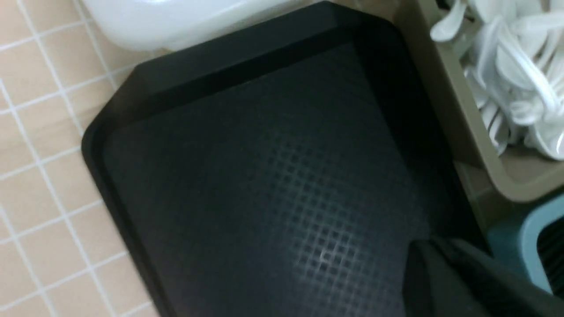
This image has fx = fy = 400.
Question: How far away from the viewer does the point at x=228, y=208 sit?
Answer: 35.7 cm

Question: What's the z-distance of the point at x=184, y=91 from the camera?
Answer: 33.3 cm

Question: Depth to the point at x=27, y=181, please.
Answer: 32.4 cm

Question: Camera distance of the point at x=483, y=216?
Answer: 41.4 cm

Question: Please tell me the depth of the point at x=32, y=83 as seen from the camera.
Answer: 32.6 cm

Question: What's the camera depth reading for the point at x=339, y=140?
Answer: 38.1 cm

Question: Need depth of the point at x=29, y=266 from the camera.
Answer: 32.3 cm

